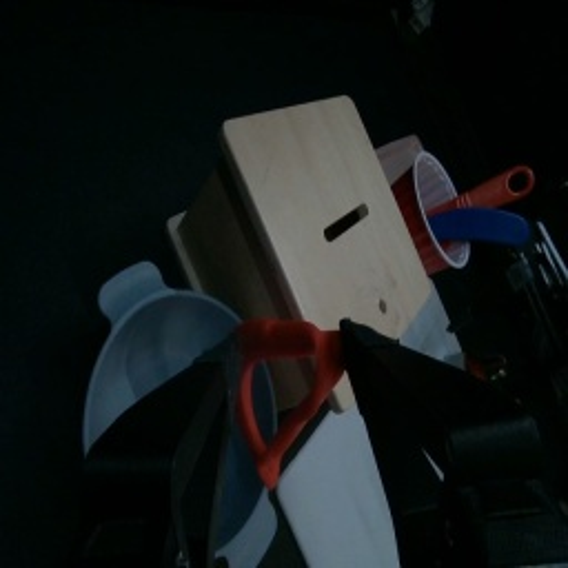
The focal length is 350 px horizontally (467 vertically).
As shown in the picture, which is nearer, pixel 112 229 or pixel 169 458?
pixel 169 458

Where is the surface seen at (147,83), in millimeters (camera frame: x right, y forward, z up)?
(-120, 297, 133)

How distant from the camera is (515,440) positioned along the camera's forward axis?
0.237 ft

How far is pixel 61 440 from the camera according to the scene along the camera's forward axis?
0.212 metres

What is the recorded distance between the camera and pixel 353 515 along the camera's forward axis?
319 mm

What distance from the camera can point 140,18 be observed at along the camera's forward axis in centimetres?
30.9

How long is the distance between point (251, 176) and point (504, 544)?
0.616 ft

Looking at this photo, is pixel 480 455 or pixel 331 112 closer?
pixel 480 455

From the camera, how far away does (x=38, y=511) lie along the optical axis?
0.199 meters

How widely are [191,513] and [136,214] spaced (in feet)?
0.692

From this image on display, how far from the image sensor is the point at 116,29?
29.1 centimetres

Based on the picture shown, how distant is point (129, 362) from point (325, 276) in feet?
0.466

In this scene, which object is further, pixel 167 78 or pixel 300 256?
pixel 167 78

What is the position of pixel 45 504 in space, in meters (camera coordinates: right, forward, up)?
(-0.142, 0.201, -0.095)

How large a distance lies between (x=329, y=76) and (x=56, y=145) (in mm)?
347

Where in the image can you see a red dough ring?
(278, 338)

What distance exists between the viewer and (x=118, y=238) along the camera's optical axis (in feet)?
0.845

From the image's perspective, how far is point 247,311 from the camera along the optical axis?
261 mm
